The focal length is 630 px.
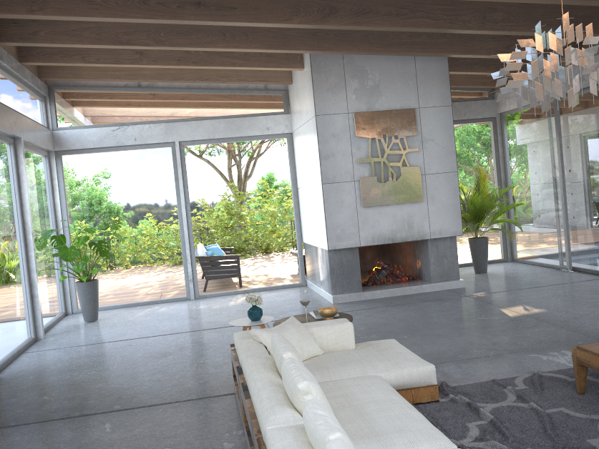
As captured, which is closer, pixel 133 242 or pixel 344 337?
pixel 344 337

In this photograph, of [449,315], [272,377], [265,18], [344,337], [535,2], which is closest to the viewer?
[272,377]

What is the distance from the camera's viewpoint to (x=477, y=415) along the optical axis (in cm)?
421

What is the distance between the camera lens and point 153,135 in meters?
10.6

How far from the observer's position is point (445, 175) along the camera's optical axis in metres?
9.25

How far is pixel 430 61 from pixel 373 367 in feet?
19.4

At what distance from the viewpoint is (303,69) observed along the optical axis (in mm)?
9402

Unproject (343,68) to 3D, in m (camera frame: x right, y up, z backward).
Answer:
(0.62, 2.22, -8.96)

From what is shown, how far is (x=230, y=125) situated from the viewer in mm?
10789

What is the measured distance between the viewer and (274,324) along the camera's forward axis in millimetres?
5741

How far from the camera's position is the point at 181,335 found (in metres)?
7.83

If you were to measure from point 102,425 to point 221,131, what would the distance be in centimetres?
674

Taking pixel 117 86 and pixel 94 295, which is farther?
pixel 117 86

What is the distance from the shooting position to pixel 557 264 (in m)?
10.2

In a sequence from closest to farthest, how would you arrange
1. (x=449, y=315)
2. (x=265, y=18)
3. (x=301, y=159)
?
(x=265, y=18), (x=449, y=315), (x=301, y=159)

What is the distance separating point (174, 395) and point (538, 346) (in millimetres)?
3268

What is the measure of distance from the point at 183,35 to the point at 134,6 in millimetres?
1278

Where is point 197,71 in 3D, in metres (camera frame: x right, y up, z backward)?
(-1.64, 2.45, -10.17)

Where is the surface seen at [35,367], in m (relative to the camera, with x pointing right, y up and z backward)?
(-2.84, -1.54, -6.87)

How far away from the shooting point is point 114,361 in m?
6.81

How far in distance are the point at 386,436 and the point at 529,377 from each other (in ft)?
7.04

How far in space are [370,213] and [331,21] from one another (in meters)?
2.98

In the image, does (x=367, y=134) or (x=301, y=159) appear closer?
(x=367, y=134)
